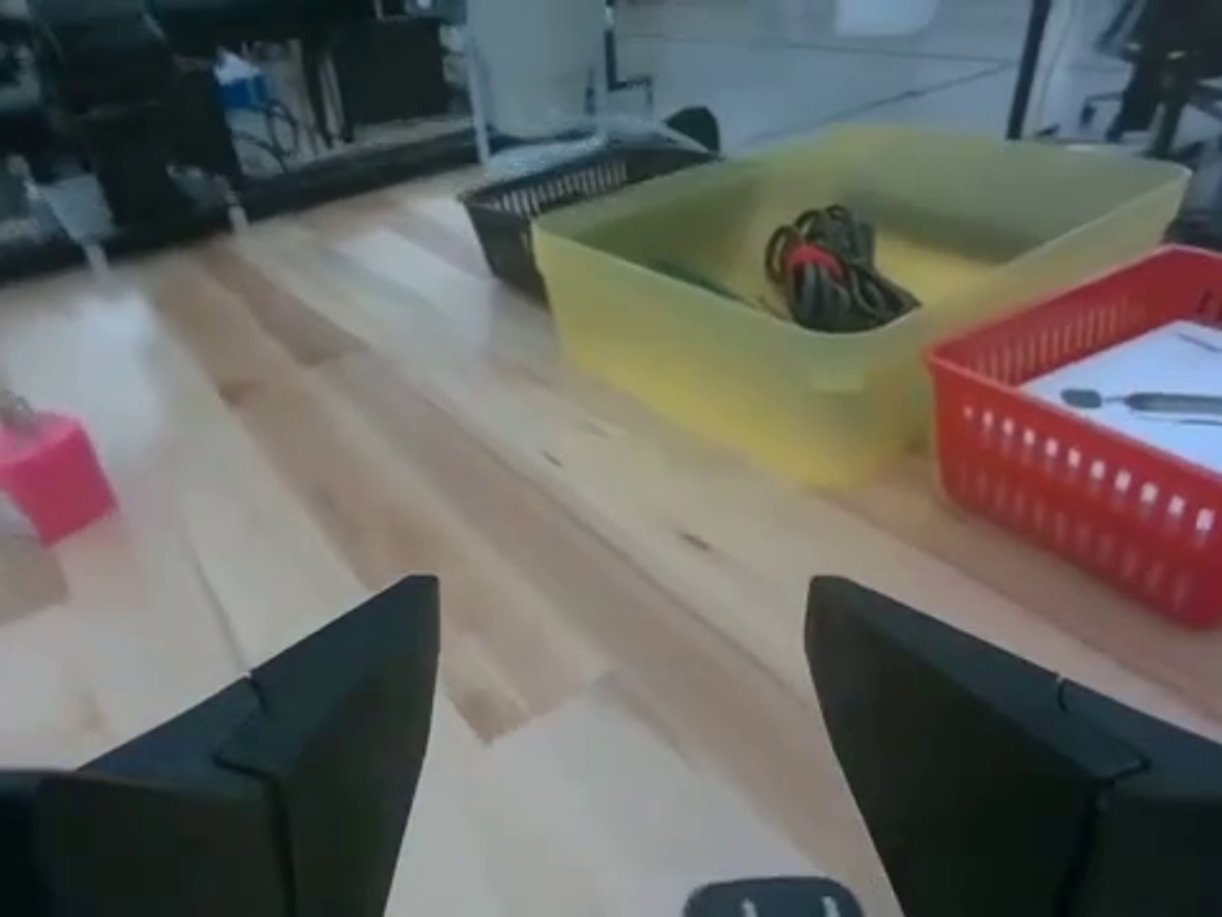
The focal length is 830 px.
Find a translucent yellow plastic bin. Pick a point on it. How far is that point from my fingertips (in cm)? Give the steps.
Where the fingertips would meet: pixel (629, 605), depth ≈ 10.9 cm
Translucent yellow plastic bin: pixel (1006, 217), depth ≈ 44.3 cm
Forward = object depth - fingertip depth = 44.3 - 10.9 = 33.4 cm
Right of the fingertips ≈ 23.6 cm
Down from the fingertips ≈ -15.1 cm
Total distance = sqrt(forward^2 + right^2 + down^2) = sqrt(33.4^2 + 23.6^2 + (-15.1)^2) = 43.6 cm
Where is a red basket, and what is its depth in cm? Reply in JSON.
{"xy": [1131, 510], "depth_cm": 23.4}
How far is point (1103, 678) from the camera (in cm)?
22.9
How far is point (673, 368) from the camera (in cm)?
34.2
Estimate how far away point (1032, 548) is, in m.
0.273
